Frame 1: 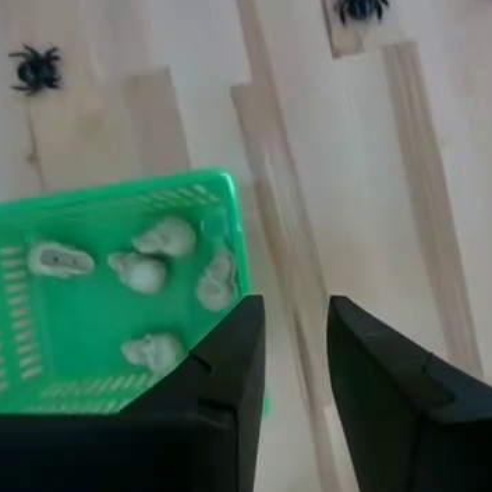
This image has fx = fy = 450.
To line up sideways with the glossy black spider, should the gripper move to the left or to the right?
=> left
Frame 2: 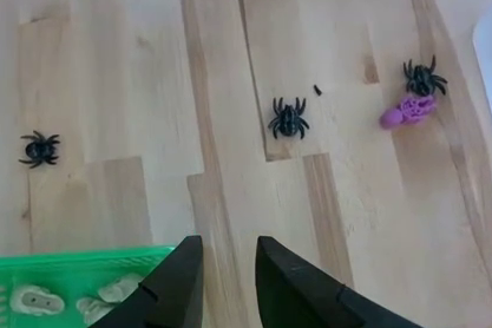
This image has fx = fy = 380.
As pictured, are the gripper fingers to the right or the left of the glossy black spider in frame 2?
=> right
